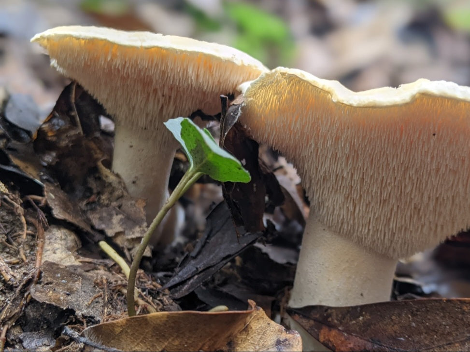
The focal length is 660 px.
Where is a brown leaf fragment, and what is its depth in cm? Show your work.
Position in the image: (253, 190)
Endpoints: (239, 126), (258, 230)
Size in pixels = √((258 − 239)² + (230 − 126)²) = 106 px
Physical size ≈ 2.9 cm
Depth = focal length × physical size ÷ size in pixels = 660 × 2.9 ÷ 106 = 18.1 cm
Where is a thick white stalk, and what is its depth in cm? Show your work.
Position in the image: (145, 168)
Endpoints: (131, 128), (157, 241)
Size in pixels = √((157 − 131)² + (241 − 128)²) = 116 px
Physical size ≈ 3.4 cm
Depth = focal length × physical size ÷ size in pixels = 660 × 3.4 ÷ 116 = 19.3 cm
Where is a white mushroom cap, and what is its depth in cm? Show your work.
Position in the image: (148, 71)
Endpoints: (31, 40), (254, 77)
Size in pixels = √((254 − 31)² + (77 − 40)²) = 226 px
Physical size ≈ 5.8 cm
Depth = focal length × physical size ÷ size in pixels = 660 × 5.8 ÷ 226 = 16.9 cm
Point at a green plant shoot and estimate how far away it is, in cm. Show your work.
Position in the image: (199, 166)
Endpoints: (128, 314), (213, 138)
Size in pixels = √((213 − 128)² + (314 − 138)²) = 195 px
Physical size ≈ 4.4 cm
Depth = focal length × physical size ÷ size in pixels = 660 × 4.4 ÷ 195 = 14.9 cm
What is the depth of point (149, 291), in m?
0.168
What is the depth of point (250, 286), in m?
0.190
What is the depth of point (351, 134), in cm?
15.8
